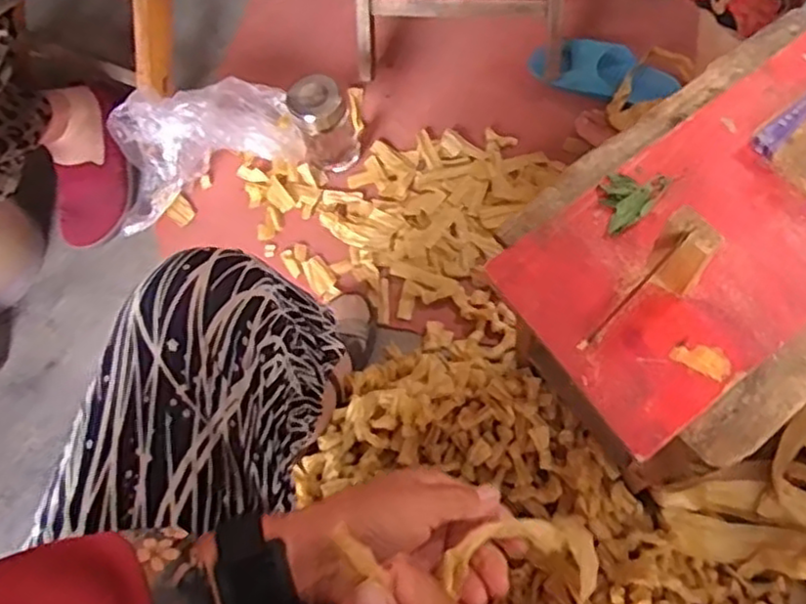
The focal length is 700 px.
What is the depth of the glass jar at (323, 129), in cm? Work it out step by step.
Edges: (307, 76), (344, 171)
Actual size ~ 14.4 cm
Apparent size = sqrt((344 - 307)**2 + (171 - 76)**2) = 102 px
Depth = focal length * actual size / apparent size = 700 * 14.4 / 102 = 98.8 cm
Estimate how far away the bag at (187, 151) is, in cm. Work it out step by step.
Edges: (117, 235), (305, 155)
Actual size ~ 28.5 cm
Apparent size = sqrt((305 - 117)**2 + (235 - 155)**2) = 204 px
Depth = focal length * actual size / apparent size = 700 * 28.5 / 204 = 97.8 cm
